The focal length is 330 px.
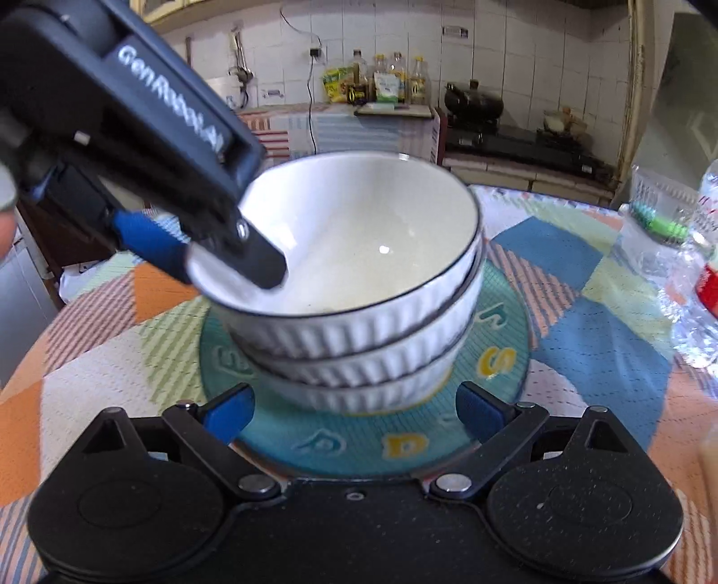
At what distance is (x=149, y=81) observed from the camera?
1.91 inches

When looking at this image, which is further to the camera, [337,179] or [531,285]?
[531,285]

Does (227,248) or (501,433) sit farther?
(227,248)

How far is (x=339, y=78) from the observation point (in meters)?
1.269

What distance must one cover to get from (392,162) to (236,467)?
148 millimetres

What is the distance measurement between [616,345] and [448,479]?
26.7cm

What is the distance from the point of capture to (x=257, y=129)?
1.114m

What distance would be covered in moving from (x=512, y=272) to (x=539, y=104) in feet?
4.804

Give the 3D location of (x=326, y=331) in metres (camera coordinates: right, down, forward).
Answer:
(-0.008, 0.006, 0.094)

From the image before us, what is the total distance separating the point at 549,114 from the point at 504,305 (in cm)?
141.2

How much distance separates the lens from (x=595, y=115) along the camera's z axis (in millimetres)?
1046

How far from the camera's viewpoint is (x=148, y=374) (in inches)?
8.79

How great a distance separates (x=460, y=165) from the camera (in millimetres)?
1099

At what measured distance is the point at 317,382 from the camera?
0.113m

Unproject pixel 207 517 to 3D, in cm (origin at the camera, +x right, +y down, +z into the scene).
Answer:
(-2.5, 3.4, 4.5)

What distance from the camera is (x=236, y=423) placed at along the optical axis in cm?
10.9

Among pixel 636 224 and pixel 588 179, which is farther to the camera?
pixel 588 179
